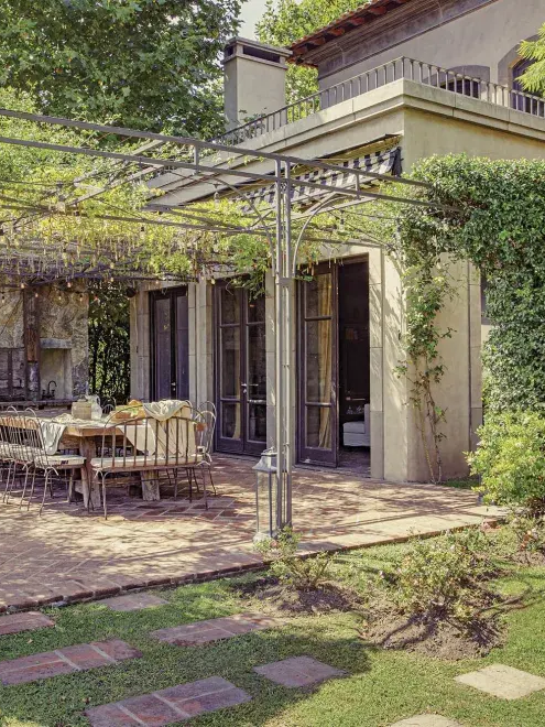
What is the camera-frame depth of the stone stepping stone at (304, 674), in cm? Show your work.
Edges: (254, 668), (343, 674)
True size across the line of sight ≈ 38.4 cm
Size in the image = √((343 − 254)² + (674 − 668)²) = 89 px
Focal length ≈ 800 px
Depth = focal length × true size / size in the image = 800 × 38.4 / 89 = 345.2 cm
